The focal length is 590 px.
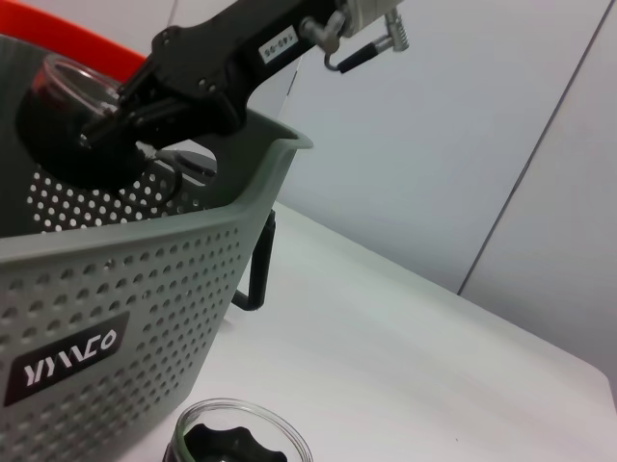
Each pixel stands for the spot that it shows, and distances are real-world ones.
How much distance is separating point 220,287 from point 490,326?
0.585m

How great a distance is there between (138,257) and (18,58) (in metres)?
0.271

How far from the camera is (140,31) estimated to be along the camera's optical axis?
1.913 ft

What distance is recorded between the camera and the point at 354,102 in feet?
3.157

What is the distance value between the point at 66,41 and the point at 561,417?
0.588 meters

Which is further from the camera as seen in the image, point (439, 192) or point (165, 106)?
point (439, 192)

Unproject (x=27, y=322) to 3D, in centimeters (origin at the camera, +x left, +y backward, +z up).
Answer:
(9.1, -19.5, -2.9)

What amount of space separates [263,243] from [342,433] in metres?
0.162

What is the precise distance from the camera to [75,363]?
0.754 ft

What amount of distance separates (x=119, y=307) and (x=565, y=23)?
82.0 centimetres

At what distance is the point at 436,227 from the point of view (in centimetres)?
95.2

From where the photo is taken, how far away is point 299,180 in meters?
1.017

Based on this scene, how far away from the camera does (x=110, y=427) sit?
0.283 metres

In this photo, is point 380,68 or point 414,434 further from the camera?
point 380,68

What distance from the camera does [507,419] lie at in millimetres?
570

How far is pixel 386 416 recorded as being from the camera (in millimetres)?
484

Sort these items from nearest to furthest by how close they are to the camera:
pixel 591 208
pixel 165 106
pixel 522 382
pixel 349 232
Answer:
pixel 165 106, pixel 522 382, pixel 591 208, pixel 349 232

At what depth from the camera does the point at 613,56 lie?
0.827 m

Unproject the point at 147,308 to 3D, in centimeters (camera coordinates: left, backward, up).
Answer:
(6.9, -26.0, -3.3)

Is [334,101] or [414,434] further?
[334,101]

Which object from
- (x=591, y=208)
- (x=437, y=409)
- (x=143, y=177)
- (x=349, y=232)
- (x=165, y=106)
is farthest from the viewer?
(x=349, y=232)

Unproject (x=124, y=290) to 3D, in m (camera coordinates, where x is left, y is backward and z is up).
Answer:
(0.071, -0.236, -0.022)

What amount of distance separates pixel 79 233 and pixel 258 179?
0.403ft
